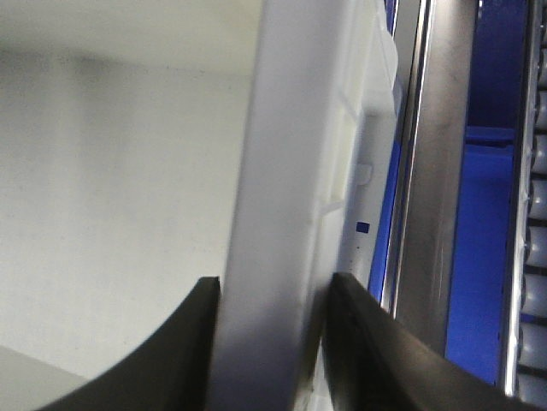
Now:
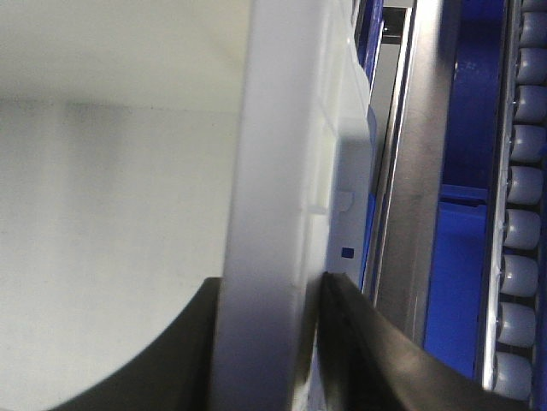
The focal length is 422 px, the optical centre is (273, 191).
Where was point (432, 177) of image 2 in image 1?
[458, 106]
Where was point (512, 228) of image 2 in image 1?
[540, 153]
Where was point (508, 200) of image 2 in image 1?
[536, 126]
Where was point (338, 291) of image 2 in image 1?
on the gripper
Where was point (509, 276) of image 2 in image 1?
[538, 200]
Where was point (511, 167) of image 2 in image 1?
[539, 92]
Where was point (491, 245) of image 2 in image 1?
[519, 172]
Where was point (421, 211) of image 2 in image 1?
[447, 141]
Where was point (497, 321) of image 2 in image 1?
[525, 245]
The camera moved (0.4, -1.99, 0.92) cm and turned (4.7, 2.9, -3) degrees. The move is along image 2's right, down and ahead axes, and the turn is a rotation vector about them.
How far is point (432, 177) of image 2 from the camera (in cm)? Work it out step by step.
In image 1: (458, 106)
Lens distortion: small
With the camera's turn undone = (458, 106) rotated by (-4.7, -2.9, 3) degrees = (434, 152)
Shift in y = 152 − 177 = -25 px
Pixels from centre = 152 − 191 = -39 px
Depth = (focal length × move down − pixels from centre × move ahead) / shift = (422 × (-1.99) − (-39) × 0.92) / (-25) = (-839.78 − (-35.88)) / (-25) = -803.9 / (-25) = 32.2 cm
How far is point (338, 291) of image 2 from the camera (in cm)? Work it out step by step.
In image 1: it moves with the camera, so can't triangulate
Depth ≈ 10.1 cm
